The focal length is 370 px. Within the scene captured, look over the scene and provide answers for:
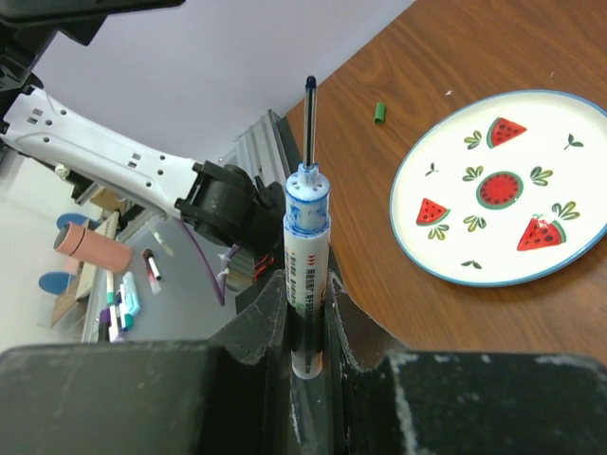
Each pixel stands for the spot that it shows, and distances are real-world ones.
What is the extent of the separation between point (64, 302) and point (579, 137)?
2.440 metres

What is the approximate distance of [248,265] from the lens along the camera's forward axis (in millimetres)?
545

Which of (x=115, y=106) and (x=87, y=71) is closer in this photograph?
(x=87, y=71)

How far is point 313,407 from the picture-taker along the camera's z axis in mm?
381

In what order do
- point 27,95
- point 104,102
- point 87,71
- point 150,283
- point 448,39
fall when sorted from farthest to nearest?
point 150,283
point 104,102
point 87,71
point 448,39
point 27,95

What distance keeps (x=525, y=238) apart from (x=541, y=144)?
0.096 meters

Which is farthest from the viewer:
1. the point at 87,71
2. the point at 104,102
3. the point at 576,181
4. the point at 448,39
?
the point at 104,102

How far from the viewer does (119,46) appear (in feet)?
1.868

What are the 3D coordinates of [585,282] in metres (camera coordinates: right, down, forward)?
(0.211, 0.038, 0.283)

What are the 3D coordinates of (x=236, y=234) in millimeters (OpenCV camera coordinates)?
(-90, 1, 451)

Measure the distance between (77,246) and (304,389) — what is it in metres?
0.582

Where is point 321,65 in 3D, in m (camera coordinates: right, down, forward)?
(0.019, -0.298, 0.660)

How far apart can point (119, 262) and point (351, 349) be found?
0.831 metres

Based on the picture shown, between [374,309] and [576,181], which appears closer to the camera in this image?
[576,181]

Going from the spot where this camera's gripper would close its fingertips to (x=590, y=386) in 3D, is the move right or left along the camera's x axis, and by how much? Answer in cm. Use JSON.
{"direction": "right", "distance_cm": 2.6}

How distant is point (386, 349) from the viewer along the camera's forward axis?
7.5 centimetres

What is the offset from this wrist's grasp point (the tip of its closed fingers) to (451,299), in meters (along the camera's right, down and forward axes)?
(0.132, 0.043, 0.194)

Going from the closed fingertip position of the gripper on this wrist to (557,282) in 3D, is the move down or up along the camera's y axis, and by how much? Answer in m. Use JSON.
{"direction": "down", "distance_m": 0.022}

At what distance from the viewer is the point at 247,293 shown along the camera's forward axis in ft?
1.689

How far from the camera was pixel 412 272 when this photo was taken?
382 mm

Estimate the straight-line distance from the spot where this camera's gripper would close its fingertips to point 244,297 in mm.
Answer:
385

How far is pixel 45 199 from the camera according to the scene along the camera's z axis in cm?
246.1

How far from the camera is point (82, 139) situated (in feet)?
1.290

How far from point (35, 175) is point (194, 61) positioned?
2483 millimetres

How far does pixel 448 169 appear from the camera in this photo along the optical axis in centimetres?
39.6

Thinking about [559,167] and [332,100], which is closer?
[559,167]

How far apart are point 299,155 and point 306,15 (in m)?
0.226
